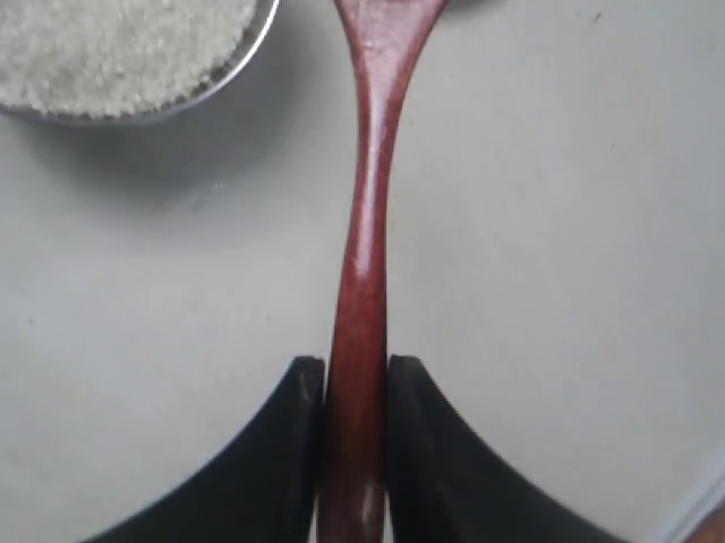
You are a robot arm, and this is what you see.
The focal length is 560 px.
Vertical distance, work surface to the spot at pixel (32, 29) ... 5.5 centimetres.
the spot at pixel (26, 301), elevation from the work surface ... 0.0 centimetres.
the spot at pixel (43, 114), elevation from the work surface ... 5.6 centimetres.
